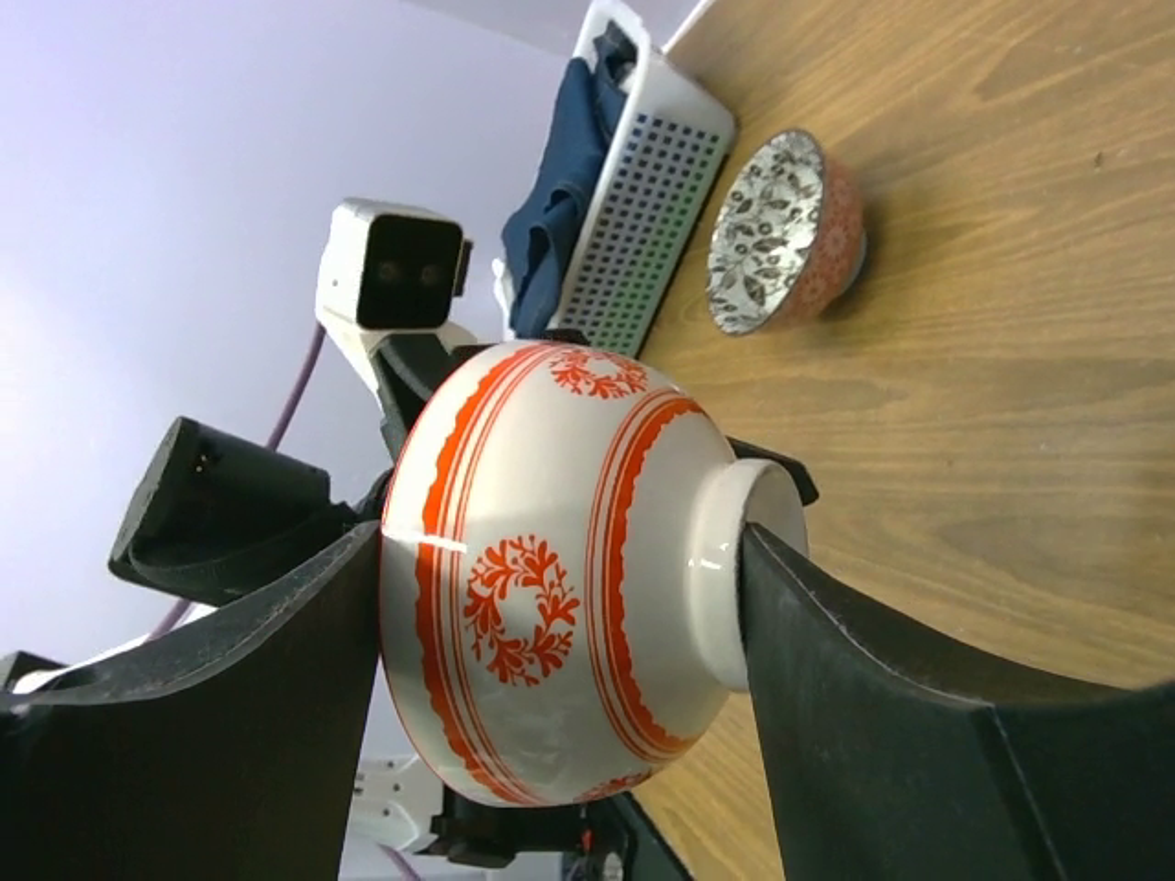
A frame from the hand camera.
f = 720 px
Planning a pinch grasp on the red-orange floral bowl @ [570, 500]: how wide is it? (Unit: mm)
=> It measures about 74 millimeters.
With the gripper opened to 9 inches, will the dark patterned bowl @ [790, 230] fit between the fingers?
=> Yes
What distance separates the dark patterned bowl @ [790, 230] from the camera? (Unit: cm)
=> Roughly 45.1 centimeters.
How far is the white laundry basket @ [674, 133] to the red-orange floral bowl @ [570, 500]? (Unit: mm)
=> About 494 millimeters, straight-line.
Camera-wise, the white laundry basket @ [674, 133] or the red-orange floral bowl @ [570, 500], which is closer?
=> The red-orange floral bowl is in front.
